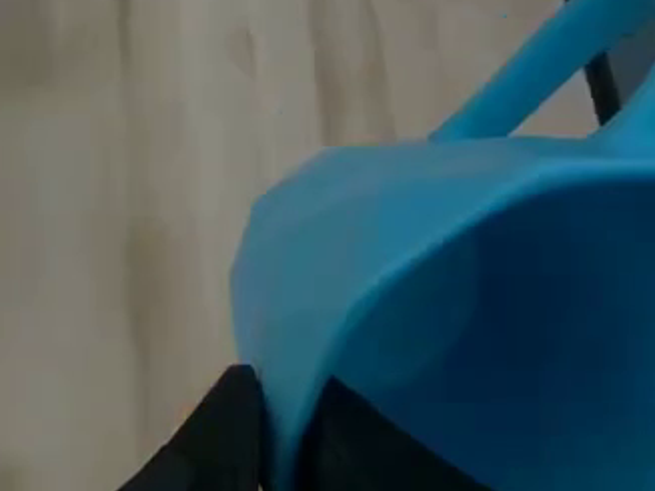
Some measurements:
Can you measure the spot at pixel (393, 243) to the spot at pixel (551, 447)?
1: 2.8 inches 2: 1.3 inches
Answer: 1
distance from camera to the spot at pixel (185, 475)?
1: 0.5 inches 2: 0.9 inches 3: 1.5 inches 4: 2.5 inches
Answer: 4
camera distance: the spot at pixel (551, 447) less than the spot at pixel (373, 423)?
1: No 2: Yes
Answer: 1
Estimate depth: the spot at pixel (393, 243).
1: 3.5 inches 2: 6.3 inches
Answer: 1
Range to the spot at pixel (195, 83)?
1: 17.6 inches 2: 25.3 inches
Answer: 1
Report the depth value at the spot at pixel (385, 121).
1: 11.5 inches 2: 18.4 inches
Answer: 2
